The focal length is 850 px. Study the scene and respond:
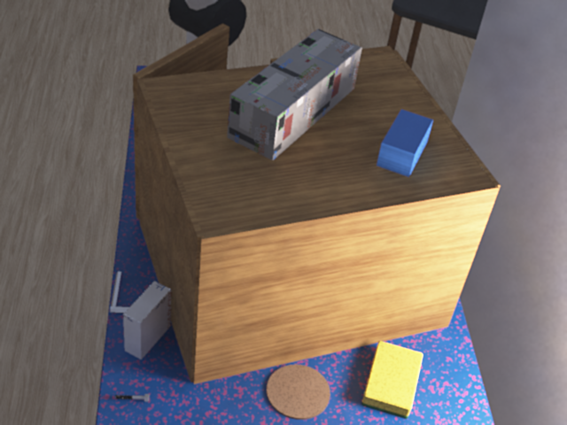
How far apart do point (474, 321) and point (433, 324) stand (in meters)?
0.434

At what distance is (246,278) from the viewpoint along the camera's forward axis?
1.044m

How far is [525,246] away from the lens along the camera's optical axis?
1.427m

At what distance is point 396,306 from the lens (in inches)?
47.14

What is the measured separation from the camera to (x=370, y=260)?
110.4cm

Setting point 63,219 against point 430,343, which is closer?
point 430,343

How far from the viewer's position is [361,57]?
4.192 feet

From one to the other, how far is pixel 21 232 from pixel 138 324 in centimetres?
141.5

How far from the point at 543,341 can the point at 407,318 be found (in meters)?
0.265

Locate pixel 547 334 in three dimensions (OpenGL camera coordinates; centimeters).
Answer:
(41.2, -19.0, -132.9)

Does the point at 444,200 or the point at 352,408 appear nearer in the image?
the point at 444,200

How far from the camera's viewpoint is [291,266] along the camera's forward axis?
105.8 centimetres

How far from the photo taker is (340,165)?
1.090 m

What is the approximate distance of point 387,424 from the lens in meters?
1.145

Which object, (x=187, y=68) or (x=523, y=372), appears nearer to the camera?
(x=187, y=68)

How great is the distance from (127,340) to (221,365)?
136 millimetres

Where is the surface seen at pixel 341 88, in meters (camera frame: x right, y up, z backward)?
(0.080, 0.170, -1.174)
